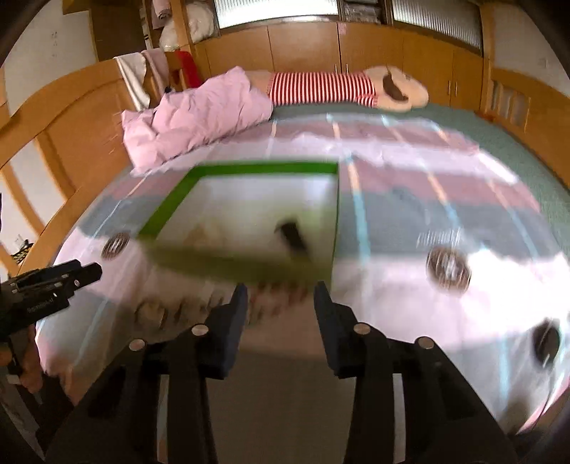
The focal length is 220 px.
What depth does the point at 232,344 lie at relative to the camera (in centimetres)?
7.3

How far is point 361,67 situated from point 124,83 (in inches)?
46.58

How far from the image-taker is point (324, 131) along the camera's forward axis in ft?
2.021

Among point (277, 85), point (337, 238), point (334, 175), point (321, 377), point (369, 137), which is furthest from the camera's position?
point (277, 85)

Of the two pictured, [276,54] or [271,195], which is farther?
[276,54]

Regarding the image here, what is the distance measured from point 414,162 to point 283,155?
12.97 inches

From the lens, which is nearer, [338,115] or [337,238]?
[337,238]

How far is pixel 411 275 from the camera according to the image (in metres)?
0.250

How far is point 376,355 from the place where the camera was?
62 millimetres

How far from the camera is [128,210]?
462 mm

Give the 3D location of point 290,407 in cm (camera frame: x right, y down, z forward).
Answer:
(0.9, 17.4, 16.7)

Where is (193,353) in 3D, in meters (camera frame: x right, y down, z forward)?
(-0.030, 0.041, 0.062)

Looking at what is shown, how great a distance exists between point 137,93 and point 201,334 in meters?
0.950

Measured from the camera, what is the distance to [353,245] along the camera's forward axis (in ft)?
0.990

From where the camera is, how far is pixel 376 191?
379 millimetres

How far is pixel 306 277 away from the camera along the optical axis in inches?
9.02

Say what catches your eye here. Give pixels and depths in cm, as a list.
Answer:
- dark watch [294, 236]: 29.0 cm
- green box [167, 211]: 33.8 cm

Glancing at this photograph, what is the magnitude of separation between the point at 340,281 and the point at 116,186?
28.72 inches
